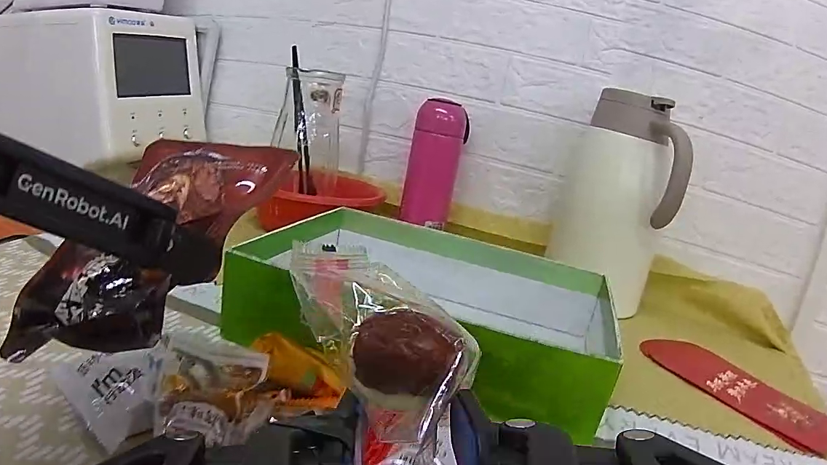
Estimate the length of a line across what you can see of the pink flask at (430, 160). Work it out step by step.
Physical size ≈ 6.1 cm
Opposite edges: (409, 156), (457, 167)
Size in pixels = √((457 − 409)² + (167 − 156)²) = 49 px
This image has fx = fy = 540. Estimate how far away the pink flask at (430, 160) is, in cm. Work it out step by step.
Depth = focal length × physical size / size in pixels = 540 × 6.1 / 49 = 67.2 cm
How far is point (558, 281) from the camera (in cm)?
51.8
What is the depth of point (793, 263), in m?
0.622
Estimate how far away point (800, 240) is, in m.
0.611
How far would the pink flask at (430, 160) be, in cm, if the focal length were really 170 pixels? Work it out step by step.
Depth = focal length × physical size / size in pixels = 170 × 6.1 / 49 = 21.2 cm
